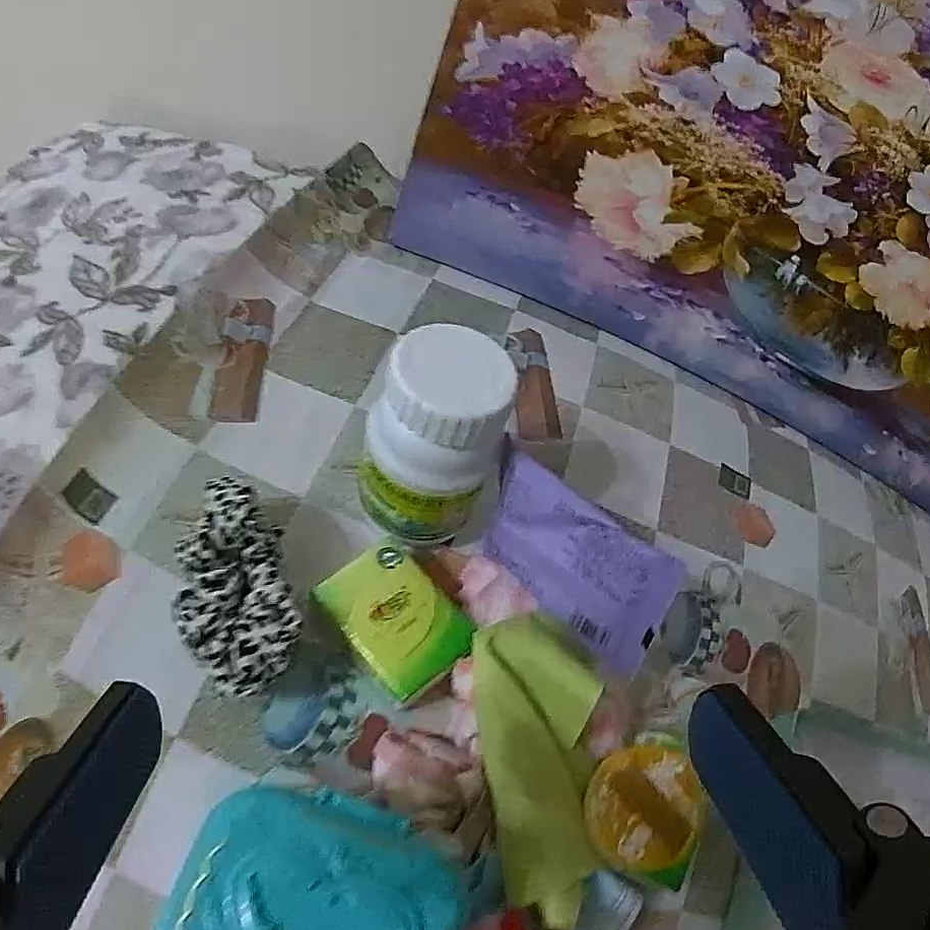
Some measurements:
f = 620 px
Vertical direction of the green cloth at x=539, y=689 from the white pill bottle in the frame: down
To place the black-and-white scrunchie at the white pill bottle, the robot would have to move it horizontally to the right in the image.
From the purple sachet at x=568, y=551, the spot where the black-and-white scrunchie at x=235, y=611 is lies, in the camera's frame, 14 centimeters left, 3 centimeters down and 0 centimeters forward.
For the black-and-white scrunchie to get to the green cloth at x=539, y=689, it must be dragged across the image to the right.
